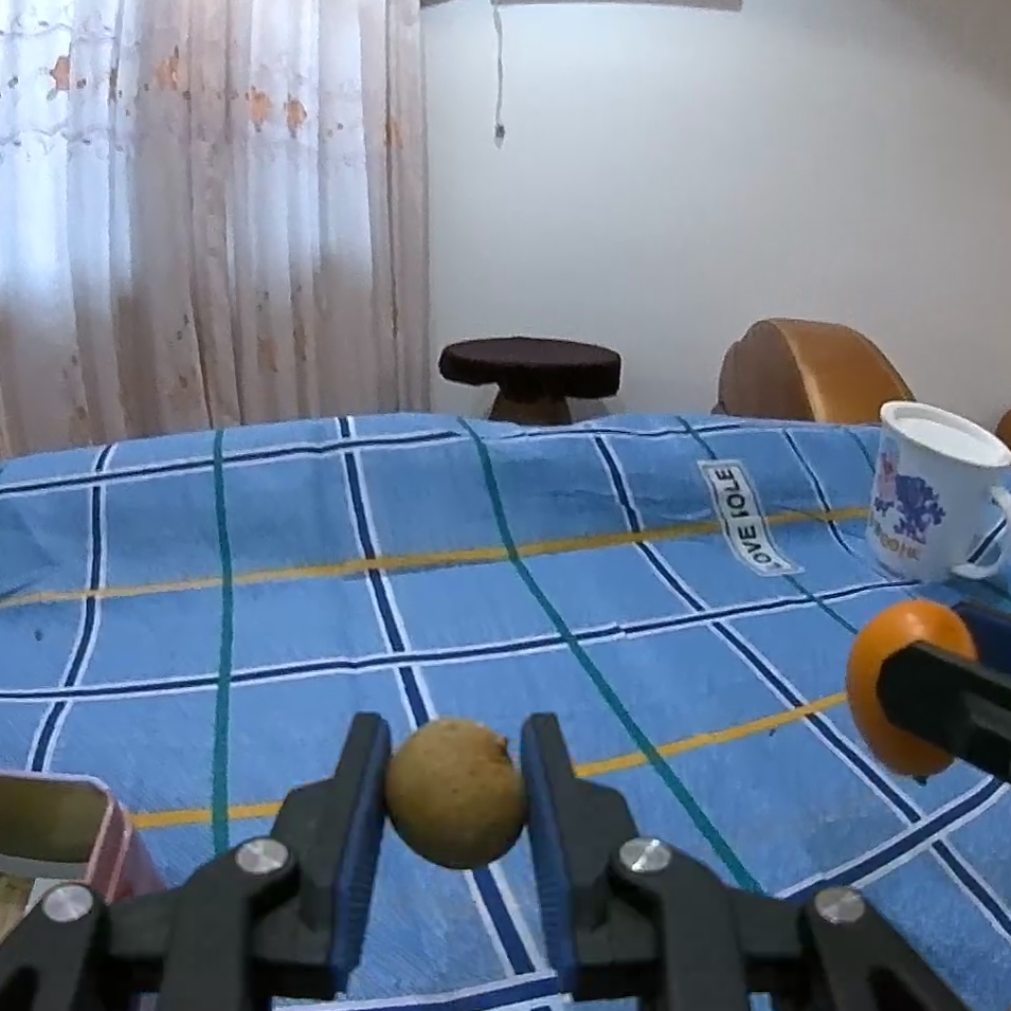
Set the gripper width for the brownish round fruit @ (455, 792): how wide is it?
0.9 inches.

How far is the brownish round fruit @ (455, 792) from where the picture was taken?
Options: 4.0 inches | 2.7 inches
4.0 inches

